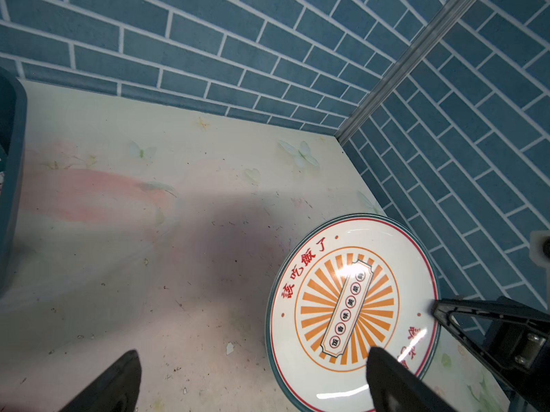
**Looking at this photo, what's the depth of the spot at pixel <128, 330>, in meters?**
~0.211 m

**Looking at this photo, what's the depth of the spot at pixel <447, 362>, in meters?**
~0.455 m

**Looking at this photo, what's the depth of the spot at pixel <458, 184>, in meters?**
~0.611 m

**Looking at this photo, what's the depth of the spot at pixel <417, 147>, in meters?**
~0.676 m

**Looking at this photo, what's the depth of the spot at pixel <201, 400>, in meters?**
~0.212 m

